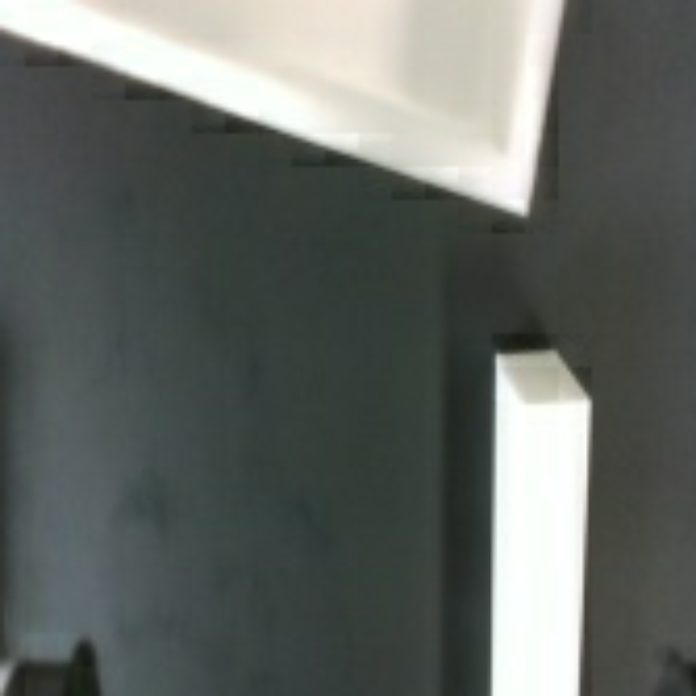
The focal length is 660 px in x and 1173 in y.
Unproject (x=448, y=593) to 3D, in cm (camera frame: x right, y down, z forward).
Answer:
(3.7, 5.1, 24.3)

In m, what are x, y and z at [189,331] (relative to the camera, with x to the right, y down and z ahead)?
(-0.054, -0.003, 0.223)

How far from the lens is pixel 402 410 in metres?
0.231

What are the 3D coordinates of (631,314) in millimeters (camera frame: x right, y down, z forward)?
(98, -6, 230)

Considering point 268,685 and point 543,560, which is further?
point 268,685

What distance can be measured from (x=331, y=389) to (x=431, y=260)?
42 mm

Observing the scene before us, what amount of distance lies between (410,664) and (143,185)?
5.36 inches

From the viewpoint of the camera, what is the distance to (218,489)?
0.762 ft

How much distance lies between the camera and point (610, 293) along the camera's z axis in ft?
0.750

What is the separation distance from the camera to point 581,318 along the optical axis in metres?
0.229

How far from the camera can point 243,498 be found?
23.3 cm

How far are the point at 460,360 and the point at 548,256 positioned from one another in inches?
1.38

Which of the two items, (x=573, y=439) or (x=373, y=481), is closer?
(x=573, y=439)

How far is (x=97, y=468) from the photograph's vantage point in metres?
0.229

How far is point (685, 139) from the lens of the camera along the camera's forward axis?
22.2 centimetres

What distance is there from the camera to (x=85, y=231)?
0.708ft

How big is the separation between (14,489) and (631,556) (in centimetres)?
22.2

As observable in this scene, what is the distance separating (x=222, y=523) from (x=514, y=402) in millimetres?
104

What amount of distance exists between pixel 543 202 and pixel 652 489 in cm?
7.4

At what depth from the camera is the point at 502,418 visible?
0.226 metres
